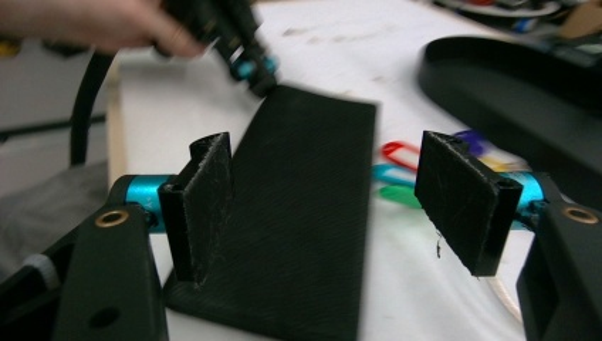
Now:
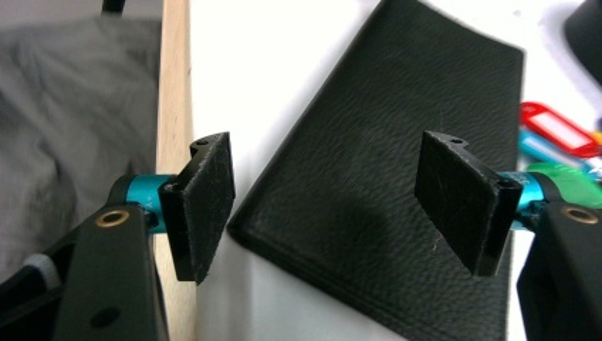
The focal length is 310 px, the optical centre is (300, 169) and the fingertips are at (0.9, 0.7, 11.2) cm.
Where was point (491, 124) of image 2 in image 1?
[351, 170]
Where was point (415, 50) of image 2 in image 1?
[292, 127]
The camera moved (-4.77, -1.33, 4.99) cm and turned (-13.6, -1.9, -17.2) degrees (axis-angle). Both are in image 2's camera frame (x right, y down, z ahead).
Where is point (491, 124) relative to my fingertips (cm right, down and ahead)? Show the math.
Same point in image 1: (351, 170)
Lens distortion: small
Corrected for the turn = (351, 170) rotated by (13.6, 1.9, 17.2) degrees = (371, 113)
Disparity in x = 371 - 491 = -120 px
Pixels from centre = 371 - 300 = 71 px
Depth = (focal length * move right - pixels from centre * move ahead) / disparity = (310 * (-4.77) - 71 * 4.99) / (-120) = (-1478.7 - 354.29) / (-120) = -1832.99 / (-120) = 15.3 cm
Right of the camera ~ 9.6 cm
Down from the camera ~ -2.3 cm
Offset = (right, down, depth) - fingertips = (9.6, -2.3, 15.3) - (0.9, 0.7, 11.2) = (8.7, -3.0, 4.1) cm
Between the fingers? no
